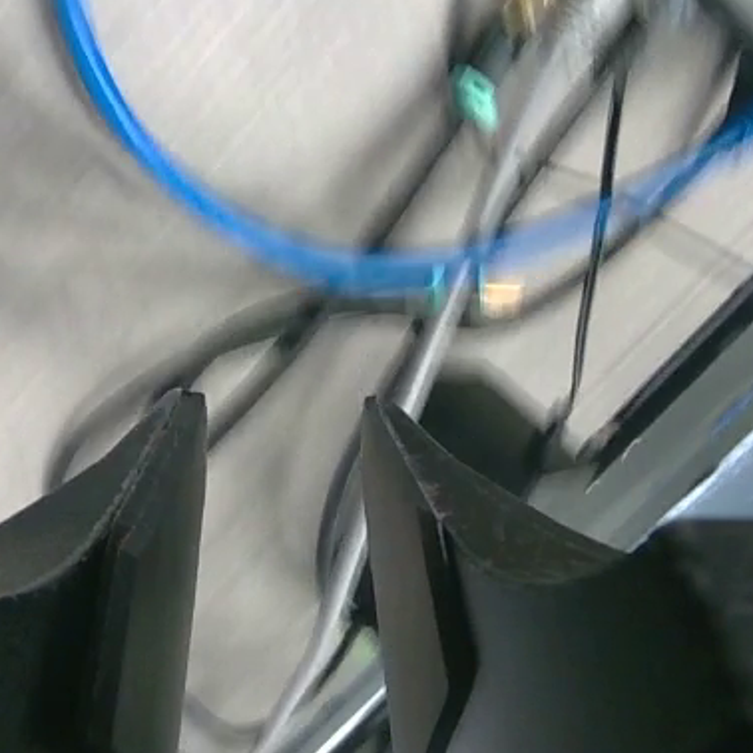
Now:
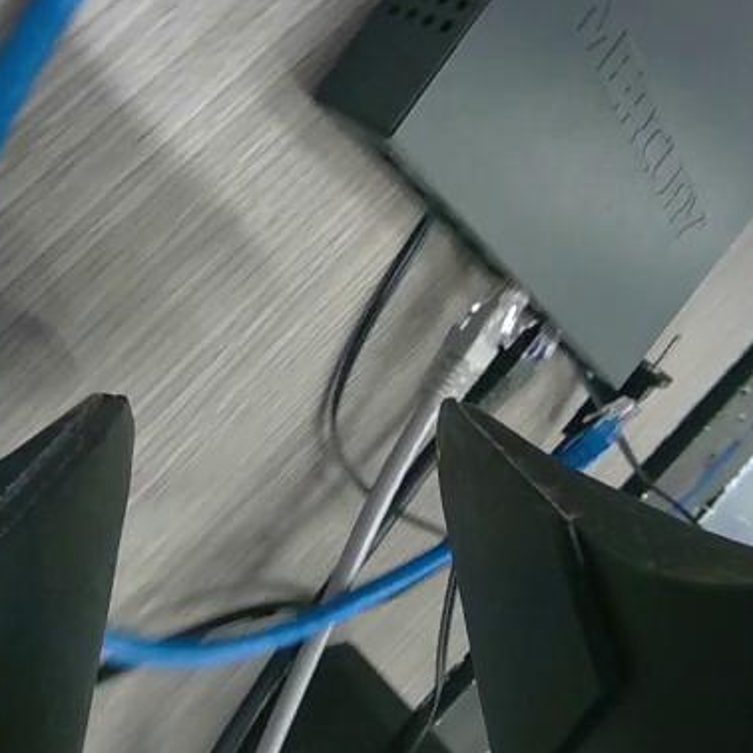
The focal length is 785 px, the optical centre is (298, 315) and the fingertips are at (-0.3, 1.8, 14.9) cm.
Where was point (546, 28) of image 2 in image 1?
out of view
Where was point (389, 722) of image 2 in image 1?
[523, 436]
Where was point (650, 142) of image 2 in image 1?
out of view
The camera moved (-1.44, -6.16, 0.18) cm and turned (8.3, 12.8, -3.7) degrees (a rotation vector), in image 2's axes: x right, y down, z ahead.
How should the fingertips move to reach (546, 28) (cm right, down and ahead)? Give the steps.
Same point in image 1: out of view, so can't triangulate
Depth by eye ≈ 15.2 cm
Right of the camera = (x - centre x) × depth / focal length = (546 - 298) × 15.2 / 785 = 4.8 cm
Down from the camera = (y - centre y) × depth / focal length = (28 - 315) × 15.2 / 785 = -5.6 cm
From the fingertips = (right, down, depth) - fingertips = (4.8, -5.6, 15.2) - (-0.3, 1.8, 14.9) = (5.1, -7.4, 0.3) cm
Between the fingers? no
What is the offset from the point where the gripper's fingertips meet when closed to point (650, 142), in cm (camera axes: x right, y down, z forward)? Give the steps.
Same point in image 1: out of view, so can't triangulate
Depth by eye ≈ 19.6 cm
Right of the camera = (x - centre x) × depth / focal length = (650 - 298) × 19.6 / 785 = 8.8 cm
Down from the camera = (y - centre y) × depth / focal length = (142 - 315) × 19.6 / 785 = -4.3 cm
From the fingertips = (right, down, depth) - fingertips = (8.8, -4.3, 19.6) - (-0.3, 1.8, 14.9) = (9.1, -6.1, 4.7) cm
Between the fingers? no
